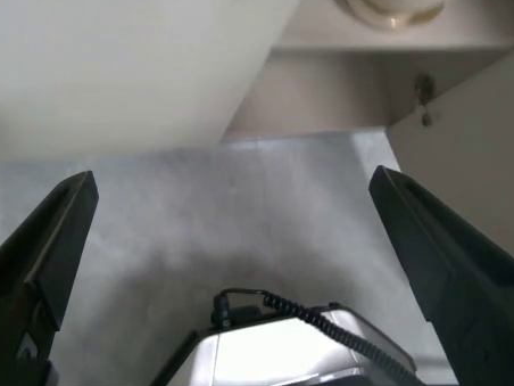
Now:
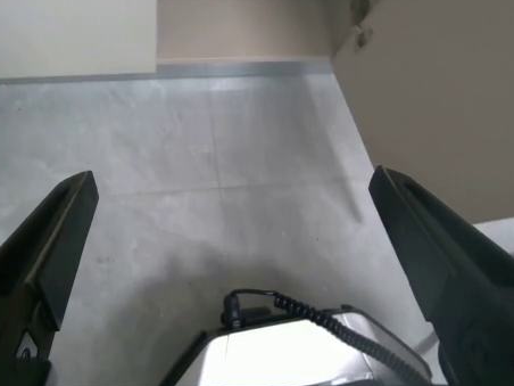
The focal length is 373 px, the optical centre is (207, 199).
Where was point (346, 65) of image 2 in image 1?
[406, 139]
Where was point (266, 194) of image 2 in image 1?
[321, 261]
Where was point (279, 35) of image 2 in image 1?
[337, 107]
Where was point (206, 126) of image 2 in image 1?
[259, 194]
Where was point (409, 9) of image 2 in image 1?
[490, 104]
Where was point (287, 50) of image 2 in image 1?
[345, 122]
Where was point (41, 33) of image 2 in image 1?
[117, 128]
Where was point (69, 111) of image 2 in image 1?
[123, 182]
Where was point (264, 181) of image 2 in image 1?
[318, 248]
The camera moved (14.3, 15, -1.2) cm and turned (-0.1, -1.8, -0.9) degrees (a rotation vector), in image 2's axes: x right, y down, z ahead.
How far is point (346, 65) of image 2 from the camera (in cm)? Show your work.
Same point in image 1: (406, 139)
Lens distortion: small
Without the rotation = (406, 139) rotated by (0.1, 1.8, 0.9) degrees = (422, 141)
Shift in x = 422 − 346 = 76 px
Pixels from centre = 422 − 207 = 215 px
Depth = (focal length × move right − pixels from centre × move ahead) ÷ shift = (373 × 14.3 − 215 × (-1.2)) ÷ 76 = (5333.9 − (-258)) ÷ 76 = 5591.9 ÷ 76 = 73.6 cm
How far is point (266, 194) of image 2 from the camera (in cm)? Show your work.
Same point in image 1: (321, 261)
Lens distortion: small
Without the rotation = (321, 261) rotated by (0.1, 1.8, 0.9) degrees = (333, 263)
Shift in y = 263 − 194 = 69 px
Pixels from centre = 263 − 199 = 64 px
Depth = (focal length × move down − pixels from centre × move ahead) ÷ shift = (373 × 15 − 64 × (-1.2)) ÷ 69 = (5595 − (-76.8)) ÷ 69 = 5671.8 ÷ 69 = 82.2 cm
